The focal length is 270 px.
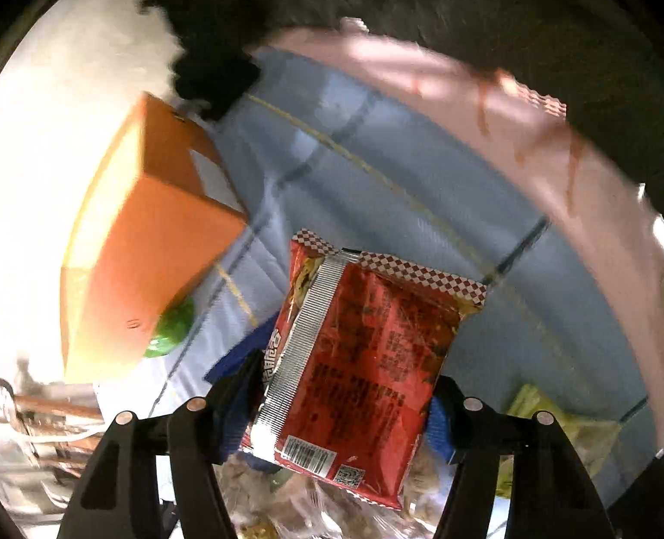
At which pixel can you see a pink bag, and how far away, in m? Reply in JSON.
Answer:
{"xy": [529, 133], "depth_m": 0.143}

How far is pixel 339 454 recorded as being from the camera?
79 mm

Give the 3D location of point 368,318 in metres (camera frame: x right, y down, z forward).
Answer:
(0.014, 0.018, 0.097)

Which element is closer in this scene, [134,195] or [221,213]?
[134,195]

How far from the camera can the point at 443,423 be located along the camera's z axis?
72mm

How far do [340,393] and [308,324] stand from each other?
29 millimetres

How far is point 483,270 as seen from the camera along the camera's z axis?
0.14 meters

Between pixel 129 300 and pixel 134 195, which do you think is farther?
pixel 129 300

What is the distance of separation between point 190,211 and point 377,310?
0.15m

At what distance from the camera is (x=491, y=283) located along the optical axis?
14.1cm

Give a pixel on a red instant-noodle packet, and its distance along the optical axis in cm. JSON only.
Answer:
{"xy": [369, 361], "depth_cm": 9.1}

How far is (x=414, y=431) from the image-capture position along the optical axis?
0.08 metres

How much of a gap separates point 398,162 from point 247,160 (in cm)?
16.2

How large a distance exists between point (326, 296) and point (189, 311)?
20.7 cm

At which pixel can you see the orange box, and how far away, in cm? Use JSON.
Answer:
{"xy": [162, 258], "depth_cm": 18.5}

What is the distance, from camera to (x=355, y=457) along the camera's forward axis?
0.257 feet

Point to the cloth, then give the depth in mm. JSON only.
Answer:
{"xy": [421, 193], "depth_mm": 172}

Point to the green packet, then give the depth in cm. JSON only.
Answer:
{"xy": [173, 327], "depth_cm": 23.9}

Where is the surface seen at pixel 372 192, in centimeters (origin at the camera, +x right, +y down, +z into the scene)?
(2.9, -5.6, 18.8)

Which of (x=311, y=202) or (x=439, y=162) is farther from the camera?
(x=311, y=202)

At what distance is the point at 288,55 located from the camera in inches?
10.74

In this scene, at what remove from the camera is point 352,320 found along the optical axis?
0.10 metres
